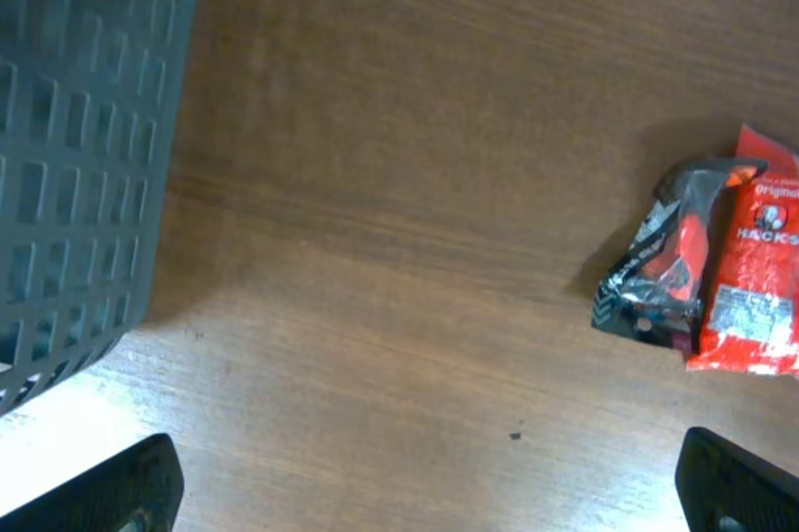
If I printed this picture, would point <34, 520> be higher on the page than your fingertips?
No.
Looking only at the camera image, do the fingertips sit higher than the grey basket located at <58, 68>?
No.
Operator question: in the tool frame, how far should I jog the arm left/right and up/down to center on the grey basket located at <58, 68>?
0.167 m to the left / 0.058 m up.
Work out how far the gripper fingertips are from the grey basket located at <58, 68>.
0.246 m.
